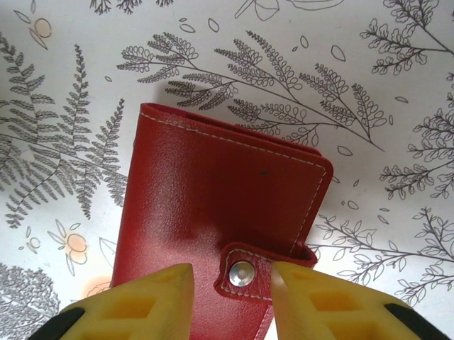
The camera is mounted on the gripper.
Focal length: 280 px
end effector move to the red wallet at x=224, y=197 (L/R, U/D, F/B) - Left 0.003 metres, up 0.022 metres and forward 0.014 metres.
